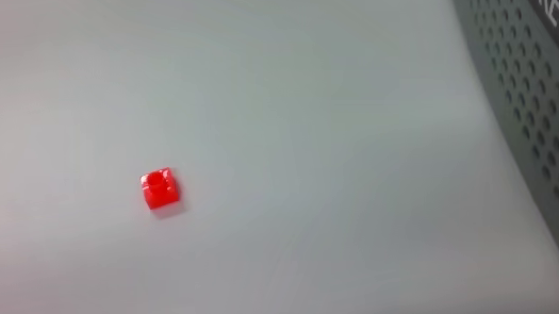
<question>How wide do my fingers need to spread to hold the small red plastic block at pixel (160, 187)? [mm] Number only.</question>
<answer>16</answer>
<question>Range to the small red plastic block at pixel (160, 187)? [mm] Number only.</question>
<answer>317</answer>
